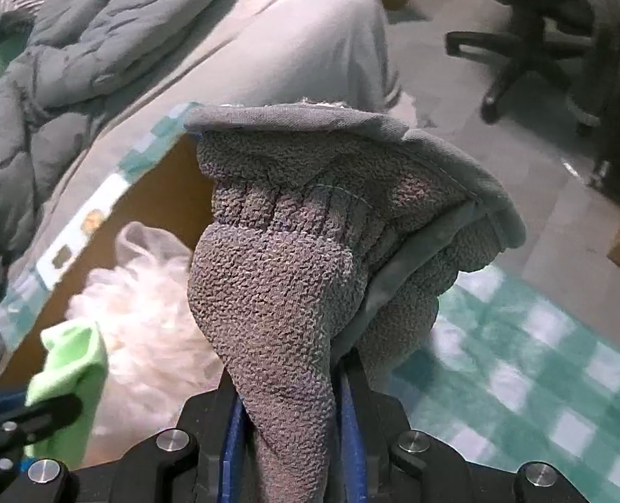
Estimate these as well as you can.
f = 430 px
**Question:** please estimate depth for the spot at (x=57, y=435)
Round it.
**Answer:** Somewhere near 0.18 meters.

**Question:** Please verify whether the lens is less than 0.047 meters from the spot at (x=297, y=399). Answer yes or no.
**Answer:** No

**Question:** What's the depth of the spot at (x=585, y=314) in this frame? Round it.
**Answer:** About 0.93 meters from the camera.

